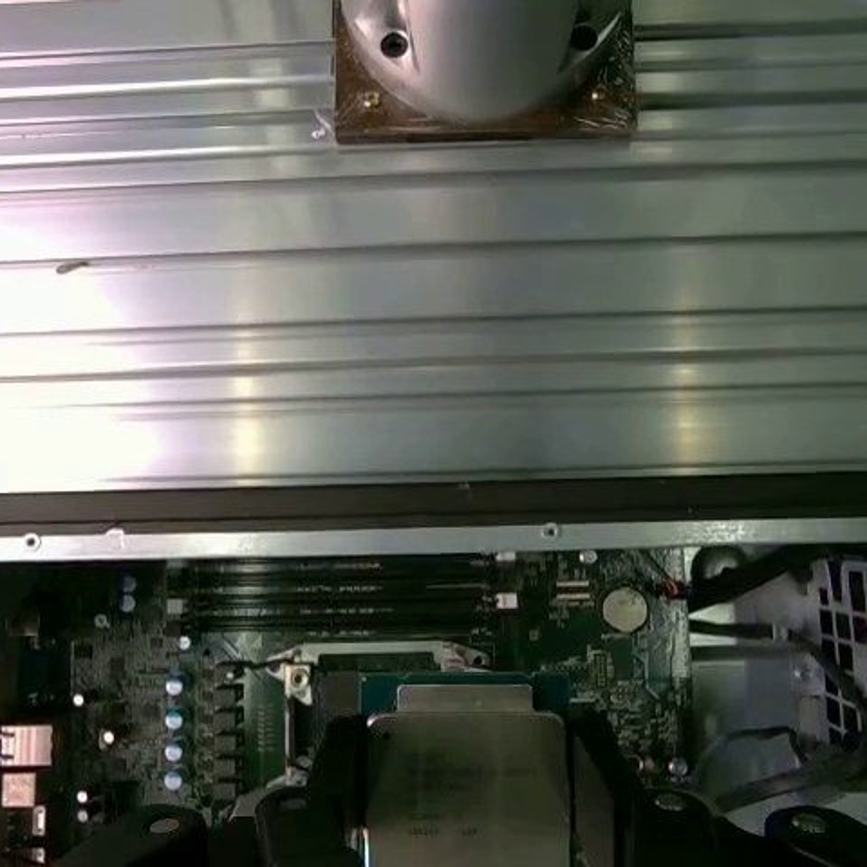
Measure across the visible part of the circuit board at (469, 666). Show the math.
Physical size ≈ 28.1 cm
Opposite edges: (78, 704), (687, 646)
Size in pixels = √((687 - 78)² + (704 - 646)²) = 612 px
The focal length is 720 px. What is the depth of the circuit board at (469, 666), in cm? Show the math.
Distance from the camera = focal length · physical size / size in pixels = 720 · 28.1 / 612 = 33.1 cm
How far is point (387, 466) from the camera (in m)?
0.37
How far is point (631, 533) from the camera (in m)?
0.19
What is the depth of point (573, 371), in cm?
36.9
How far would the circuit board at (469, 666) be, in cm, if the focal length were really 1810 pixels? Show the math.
Distance from the camera = focal length · physical size / size in pixels = 1810 · 28.1 / 612 = 83.1 cm
